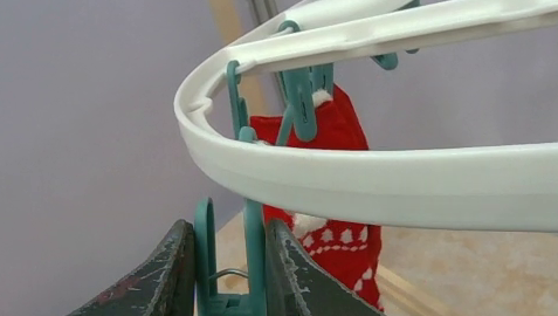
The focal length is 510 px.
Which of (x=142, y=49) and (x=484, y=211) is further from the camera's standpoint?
(x=142, y=49)

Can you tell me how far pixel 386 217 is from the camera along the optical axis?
5.30 inches

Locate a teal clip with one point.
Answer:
[231, 311]

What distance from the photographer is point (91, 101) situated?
676 mm

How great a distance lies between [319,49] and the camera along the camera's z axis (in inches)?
8.82

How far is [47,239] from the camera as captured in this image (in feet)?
2.24

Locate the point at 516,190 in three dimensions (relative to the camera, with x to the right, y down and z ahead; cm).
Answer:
(5.4, 0.7, 11.8)

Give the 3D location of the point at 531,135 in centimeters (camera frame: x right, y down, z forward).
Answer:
(30.6, -2.8, 63.3)

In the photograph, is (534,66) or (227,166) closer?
(227,166)

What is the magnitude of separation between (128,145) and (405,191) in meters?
0.65

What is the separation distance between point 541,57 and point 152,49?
1.621 ft

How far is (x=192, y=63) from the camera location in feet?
2.52

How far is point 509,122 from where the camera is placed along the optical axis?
644 millimetres

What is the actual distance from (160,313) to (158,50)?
68.4 cm

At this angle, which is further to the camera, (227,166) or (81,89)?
(81,89)

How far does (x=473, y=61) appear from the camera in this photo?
63.4cm

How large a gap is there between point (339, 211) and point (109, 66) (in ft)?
2.00

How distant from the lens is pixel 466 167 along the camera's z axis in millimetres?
122
